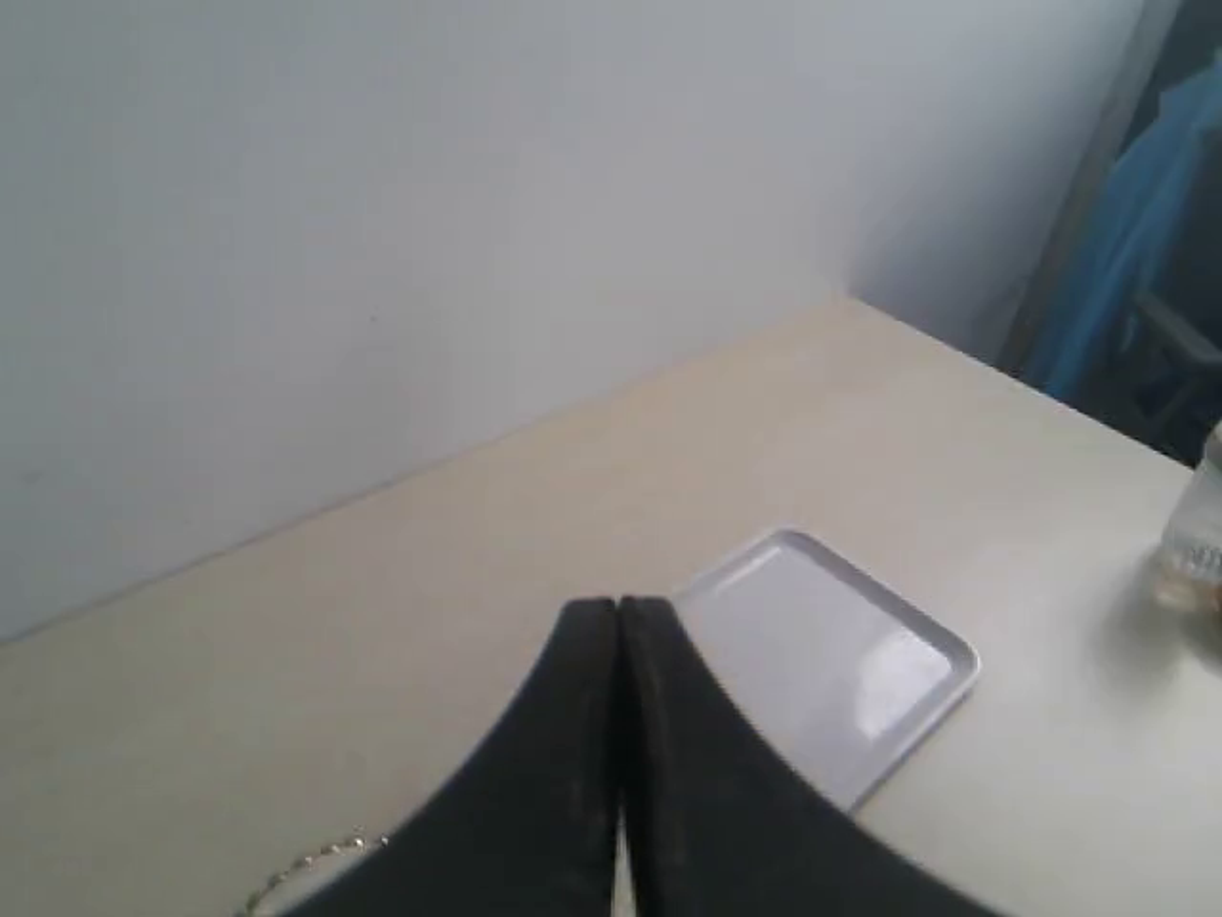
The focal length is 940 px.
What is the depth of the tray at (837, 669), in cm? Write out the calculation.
Real size ≈ 19.3 cm
Opposite edges: (730, 558), (918, 742)
Size in the image = sqrt((918 - 730)^2 + (742 - 558)^2) = 263 px
Depth = focal length * real size / size in the image = 940 * 19.3 / 263 = 69.0 cm
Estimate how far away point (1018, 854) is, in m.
0.572
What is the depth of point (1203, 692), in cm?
68.9
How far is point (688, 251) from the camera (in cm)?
90.5
